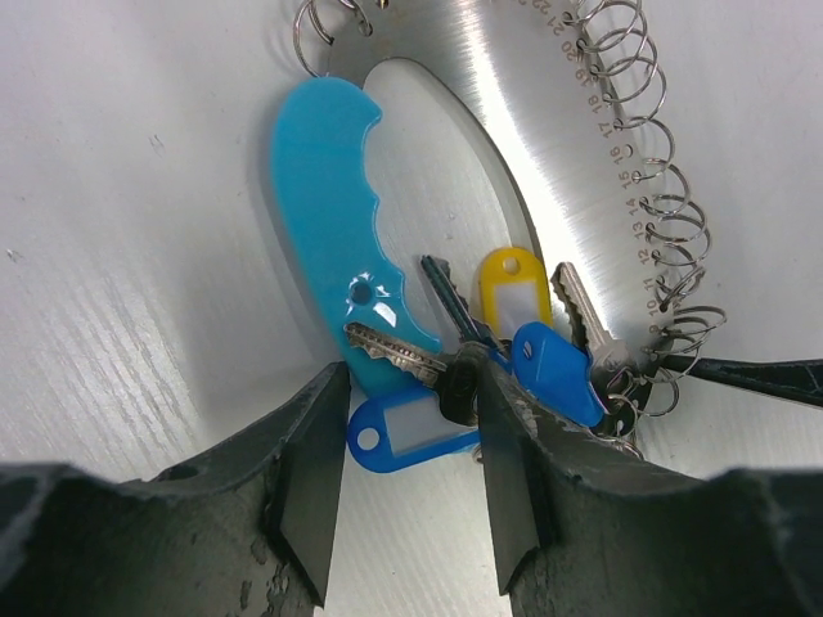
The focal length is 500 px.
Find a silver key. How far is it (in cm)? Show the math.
Location: (612, 360)
Endpoints: (559, 264), (618, 381)
Size in the image = √((618 − 559)² + (381 − 264)²) = 131 px
Real size ≈ 4.6 cm
Depth = focal length × real size / size in the image = 500 × 4.6 / 131 = 17.6 cm
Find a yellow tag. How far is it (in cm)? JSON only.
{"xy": [512, 275], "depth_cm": 16.3}
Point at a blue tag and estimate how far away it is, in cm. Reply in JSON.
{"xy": [549, 366], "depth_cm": 15.4}
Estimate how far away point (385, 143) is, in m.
0.148
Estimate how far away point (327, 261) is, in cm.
14.0
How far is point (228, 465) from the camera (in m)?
0.076
